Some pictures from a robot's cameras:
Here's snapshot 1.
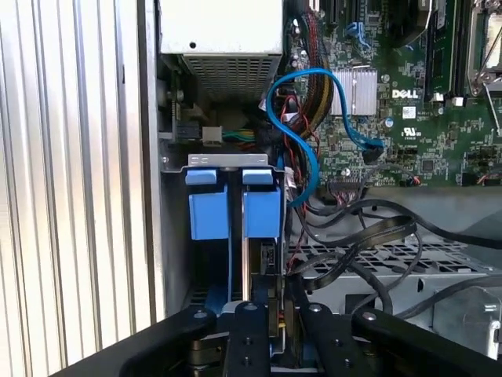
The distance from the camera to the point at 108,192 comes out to 319mm.
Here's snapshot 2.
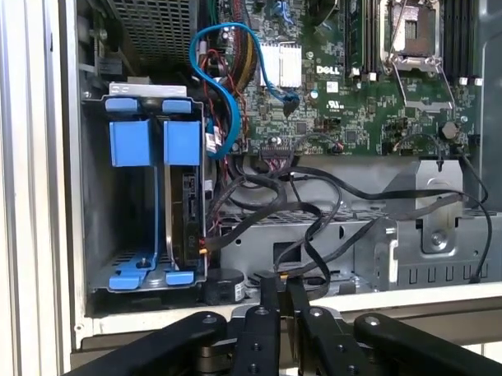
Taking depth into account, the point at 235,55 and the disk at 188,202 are 145mm apart.
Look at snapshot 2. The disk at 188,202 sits 203mm from the camera.
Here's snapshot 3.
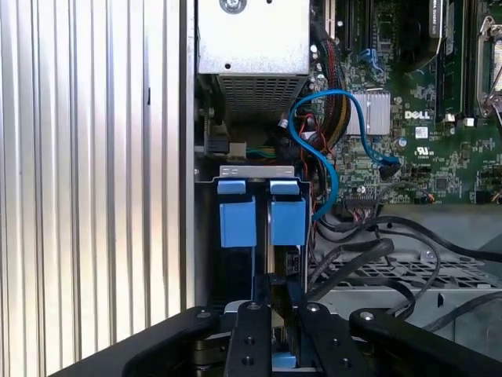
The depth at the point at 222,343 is 100mm.
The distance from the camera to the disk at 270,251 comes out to 192mm.
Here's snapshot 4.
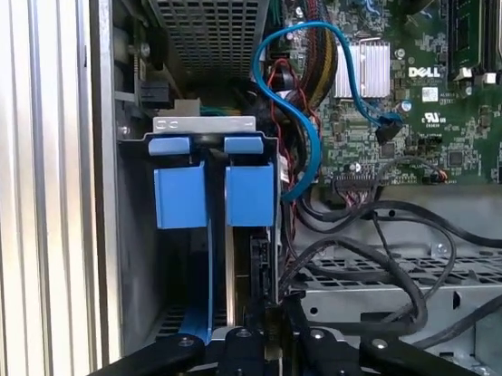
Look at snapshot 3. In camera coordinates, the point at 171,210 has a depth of 331mm.
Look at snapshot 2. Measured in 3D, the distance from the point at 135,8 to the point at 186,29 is 40mm.
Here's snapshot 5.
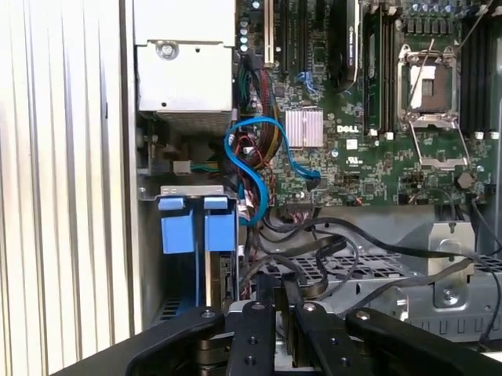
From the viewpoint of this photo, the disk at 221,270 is 230mm away.
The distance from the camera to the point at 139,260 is 210mm.
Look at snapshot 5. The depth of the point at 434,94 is 375mm.
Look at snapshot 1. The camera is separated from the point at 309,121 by 249mm.
